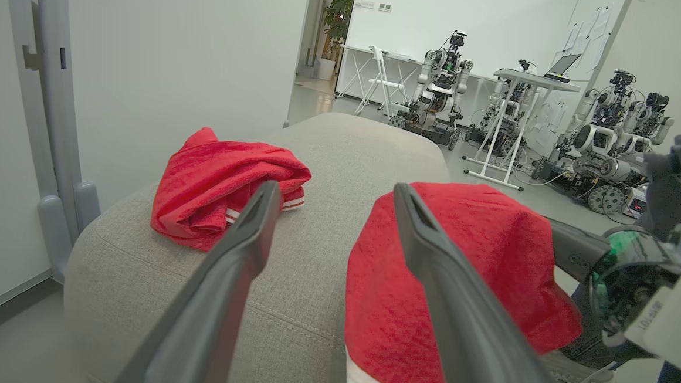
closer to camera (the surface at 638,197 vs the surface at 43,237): surface at 43,237
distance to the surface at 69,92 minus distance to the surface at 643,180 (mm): -1347
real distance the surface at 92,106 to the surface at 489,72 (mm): 3919
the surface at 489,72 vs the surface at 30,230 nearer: surface at 30,230
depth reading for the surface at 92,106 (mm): 536
